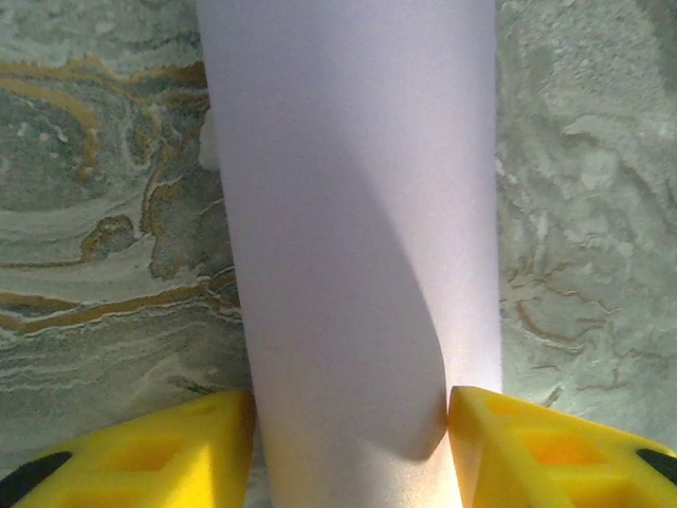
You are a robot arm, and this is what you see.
**From the end effector's own viewpoint, up or down to point at the sheet at column 349, row 212?**
Up.

